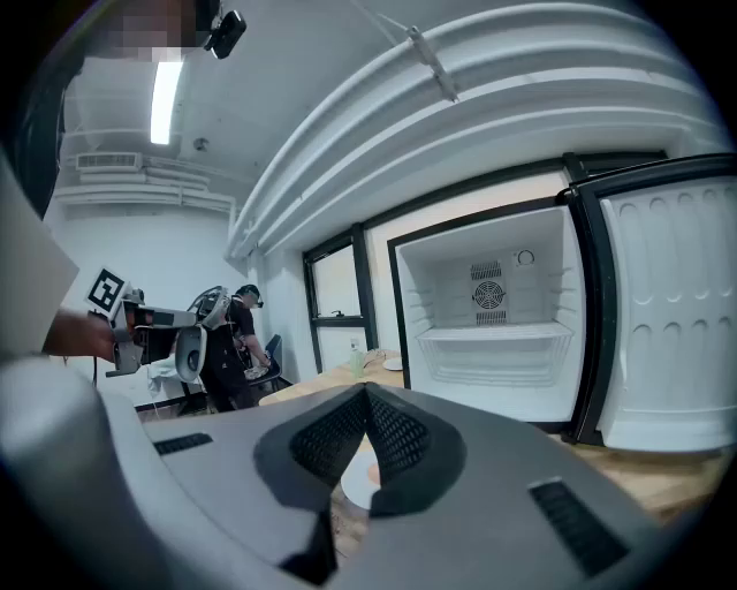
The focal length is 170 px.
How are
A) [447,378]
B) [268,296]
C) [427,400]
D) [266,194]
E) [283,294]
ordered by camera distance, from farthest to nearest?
[268,296] → [283,294] → [266,194] → [447,378] → [427,400]

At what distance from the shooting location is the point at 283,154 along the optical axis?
81.6 cm

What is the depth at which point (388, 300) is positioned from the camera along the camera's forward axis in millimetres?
1439

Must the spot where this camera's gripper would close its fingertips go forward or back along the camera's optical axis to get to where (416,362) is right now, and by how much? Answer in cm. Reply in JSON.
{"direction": "forward", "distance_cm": 32.9}

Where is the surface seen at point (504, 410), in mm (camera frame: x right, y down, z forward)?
(310, 256, 293)

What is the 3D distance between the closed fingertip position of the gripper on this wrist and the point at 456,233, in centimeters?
35.7

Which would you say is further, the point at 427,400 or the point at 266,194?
the point at 266,194

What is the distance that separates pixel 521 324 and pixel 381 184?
110.2 cm

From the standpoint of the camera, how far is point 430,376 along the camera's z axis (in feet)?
1.650

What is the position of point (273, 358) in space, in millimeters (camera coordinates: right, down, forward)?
(-1006, 648, 1662)

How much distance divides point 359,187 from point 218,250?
2.386 m

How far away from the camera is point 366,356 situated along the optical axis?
99.1 centimetres

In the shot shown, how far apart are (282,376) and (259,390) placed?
0.386m

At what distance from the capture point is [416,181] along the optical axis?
974mm

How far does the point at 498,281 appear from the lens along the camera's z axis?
0.445m

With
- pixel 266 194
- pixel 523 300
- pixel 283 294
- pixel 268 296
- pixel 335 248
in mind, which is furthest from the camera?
pixel 268 296

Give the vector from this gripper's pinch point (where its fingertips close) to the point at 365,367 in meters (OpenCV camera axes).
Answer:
(-0.007, 0.296, 0.738)

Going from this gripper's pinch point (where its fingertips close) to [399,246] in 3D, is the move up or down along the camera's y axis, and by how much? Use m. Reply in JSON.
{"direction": "up", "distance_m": 0.181}

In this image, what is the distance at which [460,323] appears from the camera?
20.68 inches

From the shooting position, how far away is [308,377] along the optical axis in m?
1.972

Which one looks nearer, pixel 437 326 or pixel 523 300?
pixel 523 300

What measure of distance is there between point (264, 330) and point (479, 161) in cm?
294.0

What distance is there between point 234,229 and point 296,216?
0.773 metres

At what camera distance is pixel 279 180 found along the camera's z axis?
40.03 inches

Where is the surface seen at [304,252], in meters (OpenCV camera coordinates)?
(-0.804, -0.568, 2.087)

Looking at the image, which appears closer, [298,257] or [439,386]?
[439,386]

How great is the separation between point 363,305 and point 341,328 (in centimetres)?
42.4
